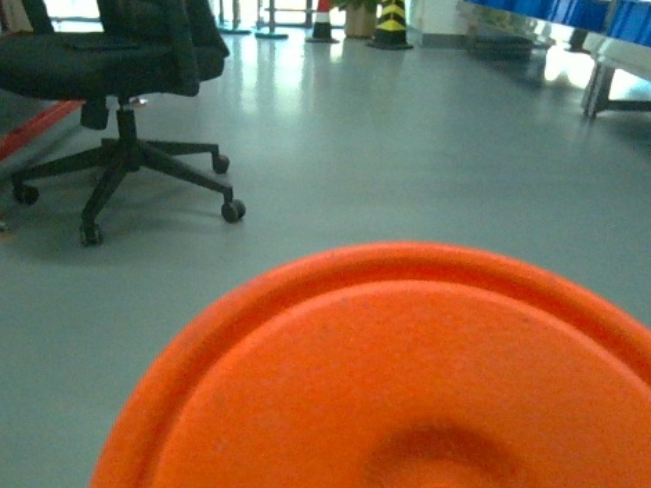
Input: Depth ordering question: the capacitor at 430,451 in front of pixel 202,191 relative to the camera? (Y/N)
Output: Y
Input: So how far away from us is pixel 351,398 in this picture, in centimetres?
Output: 8.3
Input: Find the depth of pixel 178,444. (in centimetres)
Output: 8.0
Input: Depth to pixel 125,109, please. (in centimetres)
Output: 151.5
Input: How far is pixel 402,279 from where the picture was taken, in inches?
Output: 3.5
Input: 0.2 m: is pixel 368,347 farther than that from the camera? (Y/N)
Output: N
